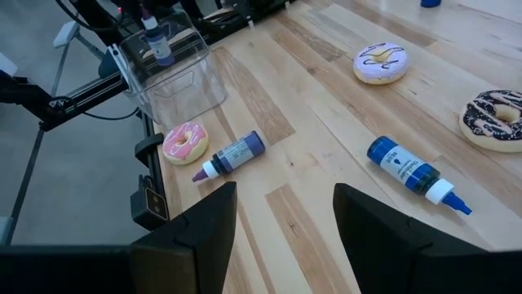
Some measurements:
Question: In this photo, is the gripper on the left or the right side of the bottle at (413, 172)?
Answer: left

Question: Toward which side of the image, left or right, must the donut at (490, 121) move to be horizontally centred?
Answer: left

Question: To land on the bottle, should the donut move up or down on screen?
Answer: down

